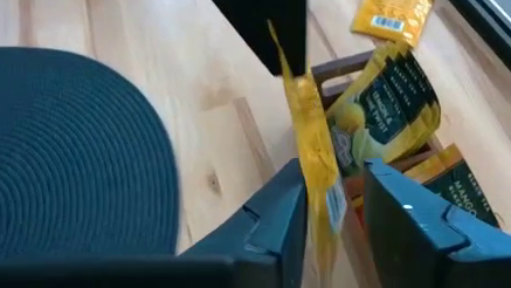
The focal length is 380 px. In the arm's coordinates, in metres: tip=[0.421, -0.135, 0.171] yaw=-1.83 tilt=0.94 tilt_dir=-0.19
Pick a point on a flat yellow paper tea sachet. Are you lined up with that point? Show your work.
Flat yellow paper tea sachet: at (315, 145)
Spot straight below the gripper: (342, 178)
Gap right in the picture ≈ -0.007 m
Gap up in the picture ≈ 0.007 m
Picture right, in the arm's axes = (cos(yaw), sin(yaw)) = (cos(-1.83), sin(-1.83)) = (-0.256, -0.967)
Picture up, in the arm's axes = (-sin(yaw), cos(yaw)) = (0.967, -0.256)
Move = gap right × picture right + gap up × picture up = -0.007 × (-0.256, -0.967) + 0.007 × (0.967, -0.256) = (0.009, 0.005) m
Target = tip + move = (0.421, -0.135) + (0.009, 0.005) = (0.430, -0.130) m
Length of the move = √(0.009² + 0.005²) = 0.010 m
Lined up (within 0.02 m)? 0.010 < 0.02, so yes
